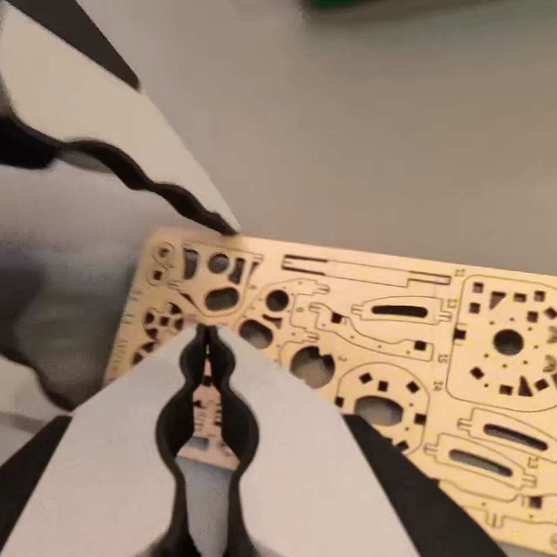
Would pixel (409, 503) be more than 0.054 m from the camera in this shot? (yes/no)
Yes.
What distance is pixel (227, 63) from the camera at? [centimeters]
Around 26.2 cm.
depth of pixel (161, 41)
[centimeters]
Around 27.4 cm.
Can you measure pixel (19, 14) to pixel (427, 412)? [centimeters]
Around 16.8 cm.
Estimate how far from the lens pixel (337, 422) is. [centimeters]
Around 9.2 cm.
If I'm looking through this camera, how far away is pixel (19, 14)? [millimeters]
Around 124 mm.
